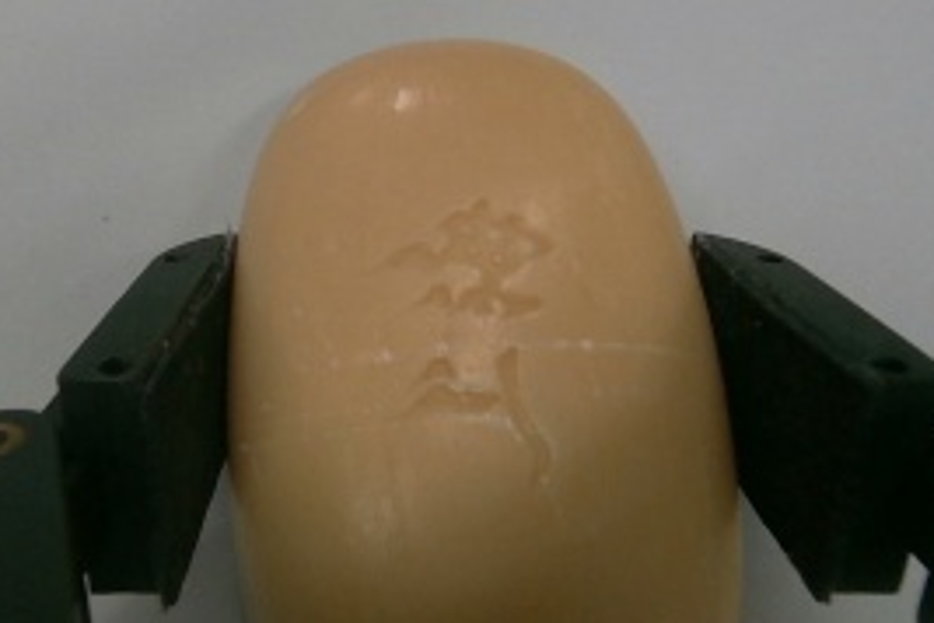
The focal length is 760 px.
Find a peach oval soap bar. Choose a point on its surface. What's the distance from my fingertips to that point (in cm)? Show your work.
Where the fingertips would meet: at (449, 295), depth ≈ 11.4 cm
Peach oval soap bar: at (484, 470), depth ≈ 6.8 cm
Forward = object depth − fingertip depth = 6.8 − 11.4 = -4.6 cm
Right of the fingertips ≈ -0.1 cm
Down from the fingertips ≈ 1.3 cm
Total distance = √(forward² + right² + down²) = √((-4.6)² + (-0.1)² + 1.3²) = 4.8 cm
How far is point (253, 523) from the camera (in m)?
0.07
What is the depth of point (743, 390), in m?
0.08
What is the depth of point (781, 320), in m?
0.07
